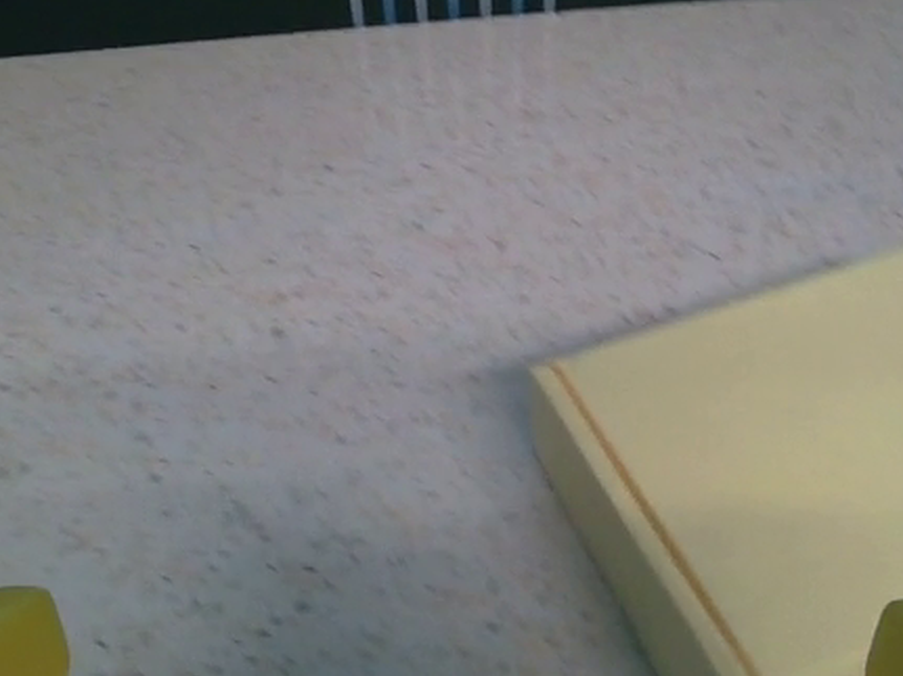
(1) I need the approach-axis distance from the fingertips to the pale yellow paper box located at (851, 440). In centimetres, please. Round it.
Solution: 10
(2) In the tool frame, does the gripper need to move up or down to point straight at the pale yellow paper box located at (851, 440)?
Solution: down
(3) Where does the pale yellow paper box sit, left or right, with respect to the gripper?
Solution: right
